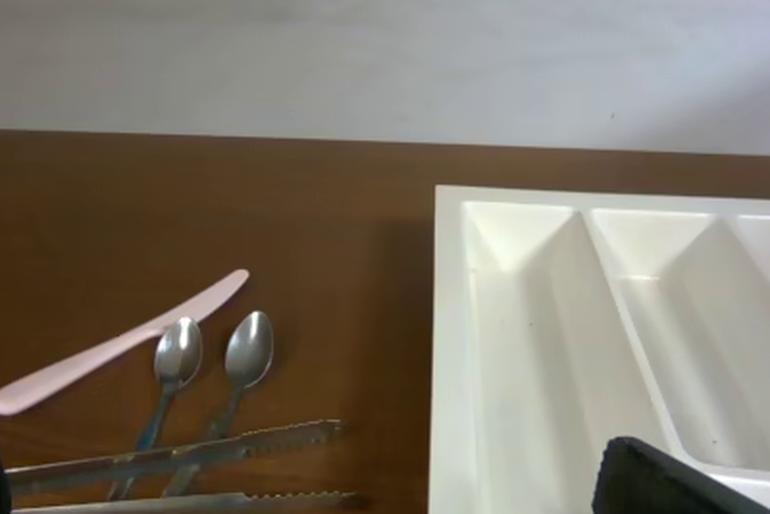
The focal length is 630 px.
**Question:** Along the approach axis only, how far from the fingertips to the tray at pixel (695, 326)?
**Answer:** 24.8cm

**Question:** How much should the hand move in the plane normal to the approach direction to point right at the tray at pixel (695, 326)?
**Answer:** 23.5cm right / 13.2cm down

